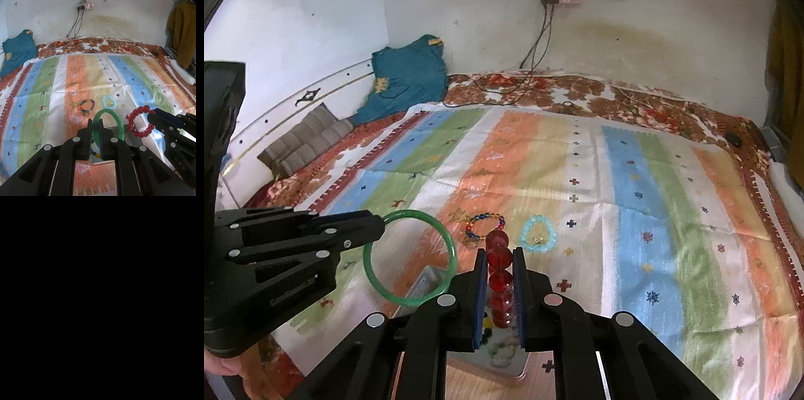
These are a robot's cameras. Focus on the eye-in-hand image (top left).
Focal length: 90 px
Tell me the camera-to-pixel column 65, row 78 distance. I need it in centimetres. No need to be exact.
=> 46 cm
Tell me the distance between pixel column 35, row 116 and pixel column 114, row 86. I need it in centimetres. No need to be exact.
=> 37 cm
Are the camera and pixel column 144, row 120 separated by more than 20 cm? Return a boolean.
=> True
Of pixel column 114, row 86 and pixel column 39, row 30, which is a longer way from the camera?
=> Pixel column 39, row 30
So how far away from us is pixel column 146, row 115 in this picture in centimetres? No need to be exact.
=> 34 cm
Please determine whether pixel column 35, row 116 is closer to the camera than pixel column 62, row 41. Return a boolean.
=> True
